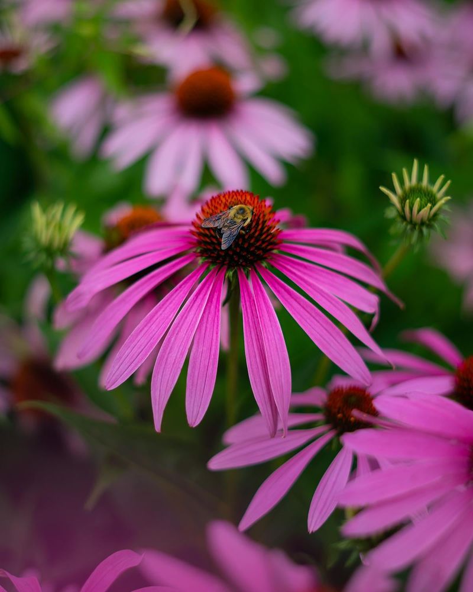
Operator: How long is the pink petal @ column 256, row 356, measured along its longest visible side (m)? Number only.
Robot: 0.052
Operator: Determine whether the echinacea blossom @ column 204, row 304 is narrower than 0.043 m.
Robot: no
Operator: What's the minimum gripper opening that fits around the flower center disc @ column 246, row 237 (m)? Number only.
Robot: 0.030
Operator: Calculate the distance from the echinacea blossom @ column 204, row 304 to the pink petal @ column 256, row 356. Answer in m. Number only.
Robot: 0.026
